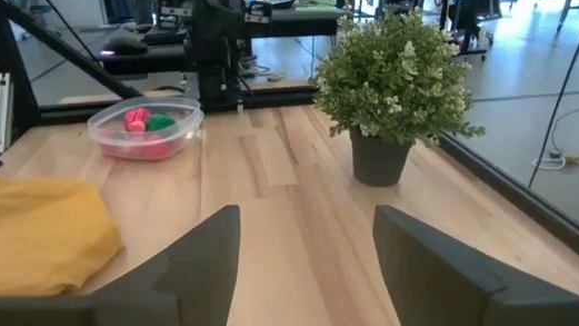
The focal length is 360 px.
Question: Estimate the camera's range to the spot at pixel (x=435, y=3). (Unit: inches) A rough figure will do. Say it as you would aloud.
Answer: One hundred sixty inches.

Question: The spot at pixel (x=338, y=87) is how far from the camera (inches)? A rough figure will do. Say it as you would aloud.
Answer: Seventeen inches.

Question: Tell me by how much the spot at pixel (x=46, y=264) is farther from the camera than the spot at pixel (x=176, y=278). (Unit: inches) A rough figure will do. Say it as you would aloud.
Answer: Ten inches.

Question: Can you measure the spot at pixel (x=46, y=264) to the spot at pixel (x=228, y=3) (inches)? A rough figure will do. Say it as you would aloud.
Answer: Seventeen inches.

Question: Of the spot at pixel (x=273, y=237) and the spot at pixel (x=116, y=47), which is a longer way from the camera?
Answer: The spot at pixel (x=116, y=47).

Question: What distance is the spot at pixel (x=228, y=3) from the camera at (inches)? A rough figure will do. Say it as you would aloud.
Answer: Twenty-one inches.

